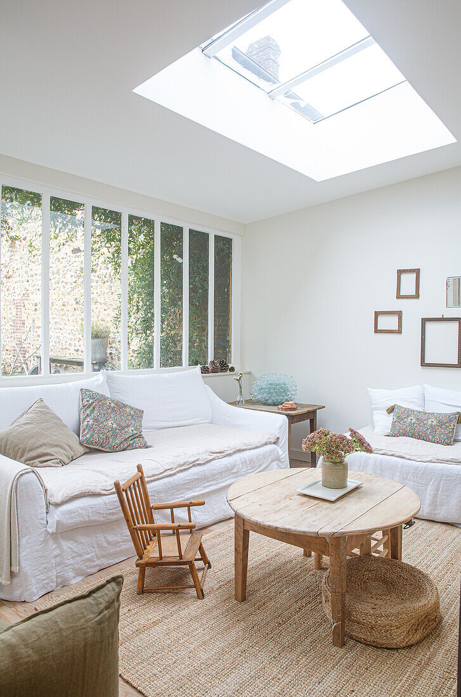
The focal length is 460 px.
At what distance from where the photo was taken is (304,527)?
1.84m

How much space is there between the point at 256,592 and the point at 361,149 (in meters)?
3.19

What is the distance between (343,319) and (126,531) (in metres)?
2.83

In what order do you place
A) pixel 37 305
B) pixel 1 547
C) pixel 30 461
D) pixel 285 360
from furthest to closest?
pixel 285 360
pixel 37 305
pixel 30 461
pixel 1 547

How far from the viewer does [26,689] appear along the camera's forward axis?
67 cm

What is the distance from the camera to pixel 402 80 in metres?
3.19

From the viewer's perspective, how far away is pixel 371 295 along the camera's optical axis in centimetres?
424

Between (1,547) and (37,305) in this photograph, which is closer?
(1,547)

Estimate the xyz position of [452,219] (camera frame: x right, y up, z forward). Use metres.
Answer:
(1.80, 1.05, 3.74)

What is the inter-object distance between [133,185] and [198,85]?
54.1 inches

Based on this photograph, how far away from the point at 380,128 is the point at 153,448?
290 cm

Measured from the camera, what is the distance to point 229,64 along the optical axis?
9.69 ft

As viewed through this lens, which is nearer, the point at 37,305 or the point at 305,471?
the point at 305,471

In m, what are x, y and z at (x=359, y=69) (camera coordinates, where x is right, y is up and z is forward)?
(0.85, 1.85, 3.06)

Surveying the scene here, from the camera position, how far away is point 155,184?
13.1 feet

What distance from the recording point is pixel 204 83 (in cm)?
286

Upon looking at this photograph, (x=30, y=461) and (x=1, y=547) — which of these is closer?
(x=1, y=547)

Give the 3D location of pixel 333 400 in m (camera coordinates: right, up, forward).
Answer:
(1.01, -0.51, 4.51)

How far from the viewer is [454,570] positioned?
243cm

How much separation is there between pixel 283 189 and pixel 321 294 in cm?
110

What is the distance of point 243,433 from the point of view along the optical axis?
144 inches

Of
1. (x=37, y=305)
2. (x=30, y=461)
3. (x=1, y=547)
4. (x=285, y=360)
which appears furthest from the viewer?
(x=285, y=360)

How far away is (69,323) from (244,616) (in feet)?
8.54
